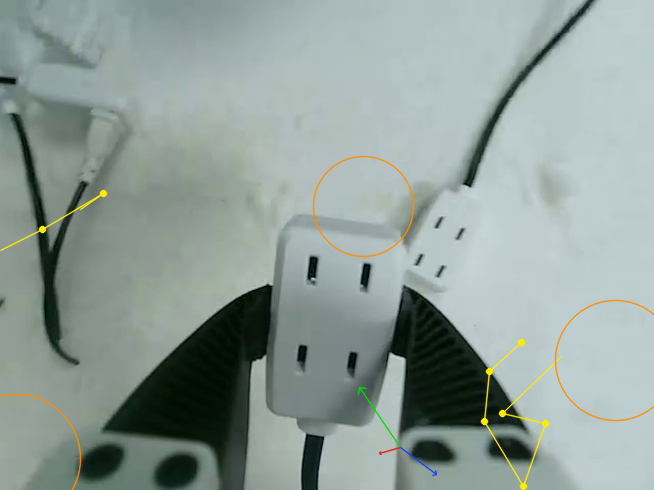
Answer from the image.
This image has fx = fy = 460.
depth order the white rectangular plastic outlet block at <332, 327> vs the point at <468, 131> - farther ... the point at <468, 131>
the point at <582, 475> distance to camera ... 10in
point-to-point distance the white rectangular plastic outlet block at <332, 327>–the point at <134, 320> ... 8in
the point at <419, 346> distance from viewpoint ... 4in
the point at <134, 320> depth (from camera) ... 11in
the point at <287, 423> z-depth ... 10in
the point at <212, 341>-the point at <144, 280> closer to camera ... the point at <212, 341>
